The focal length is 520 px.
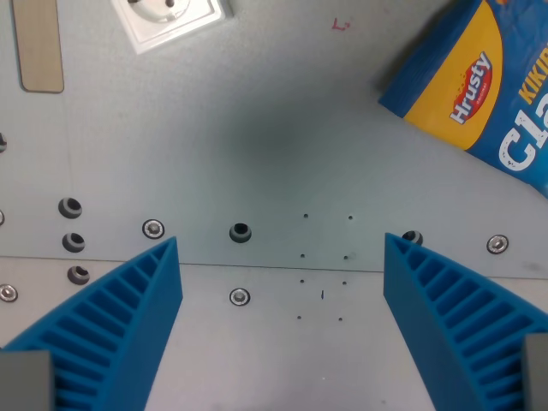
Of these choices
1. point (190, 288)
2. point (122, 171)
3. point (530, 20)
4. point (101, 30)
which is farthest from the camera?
point (190, 288)

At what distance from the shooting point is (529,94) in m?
0.365

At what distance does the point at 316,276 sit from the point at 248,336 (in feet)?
0.299

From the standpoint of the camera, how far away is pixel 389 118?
1.359ft

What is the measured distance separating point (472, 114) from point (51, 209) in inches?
13.47

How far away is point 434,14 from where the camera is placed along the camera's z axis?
381 mm

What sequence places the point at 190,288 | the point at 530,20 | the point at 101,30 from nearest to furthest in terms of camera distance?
the point at 530,20, the point at 101,30, the point at 190,288

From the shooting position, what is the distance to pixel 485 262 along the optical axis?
0.470 m

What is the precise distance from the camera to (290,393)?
1.747 feet

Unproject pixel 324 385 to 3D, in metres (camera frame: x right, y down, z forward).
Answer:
(0.050, 0.171, 0.529)

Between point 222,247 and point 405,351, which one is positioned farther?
point 405,351

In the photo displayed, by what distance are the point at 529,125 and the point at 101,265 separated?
36.5 cm

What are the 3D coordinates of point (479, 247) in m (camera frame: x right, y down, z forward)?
(0.180, 0.026, 0.463)

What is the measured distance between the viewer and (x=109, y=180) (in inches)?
17.05

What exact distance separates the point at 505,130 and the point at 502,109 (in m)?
0.016

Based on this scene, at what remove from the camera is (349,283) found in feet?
1.574

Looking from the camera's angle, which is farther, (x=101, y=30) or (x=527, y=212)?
(x=527, y=212)

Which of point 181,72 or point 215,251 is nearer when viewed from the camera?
point 181,72

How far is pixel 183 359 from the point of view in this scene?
1.683 ft

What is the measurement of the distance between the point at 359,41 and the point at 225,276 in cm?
23.1

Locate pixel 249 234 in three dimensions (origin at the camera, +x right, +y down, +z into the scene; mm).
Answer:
(-23, 15, 455)

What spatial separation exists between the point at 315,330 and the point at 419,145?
0.201 meters

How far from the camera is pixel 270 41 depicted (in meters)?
0.389
